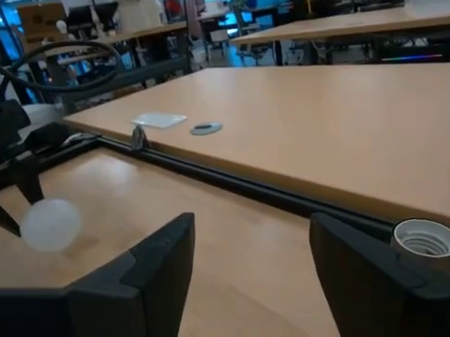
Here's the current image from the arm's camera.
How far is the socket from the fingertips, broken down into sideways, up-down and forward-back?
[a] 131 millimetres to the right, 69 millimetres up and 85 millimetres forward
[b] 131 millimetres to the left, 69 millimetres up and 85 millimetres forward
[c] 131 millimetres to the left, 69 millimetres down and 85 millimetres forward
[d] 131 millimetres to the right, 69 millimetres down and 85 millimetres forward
d

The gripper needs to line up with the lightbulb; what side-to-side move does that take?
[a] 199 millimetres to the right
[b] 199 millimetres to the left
b

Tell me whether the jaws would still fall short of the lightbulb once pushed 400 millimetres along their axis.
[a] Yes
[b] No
b

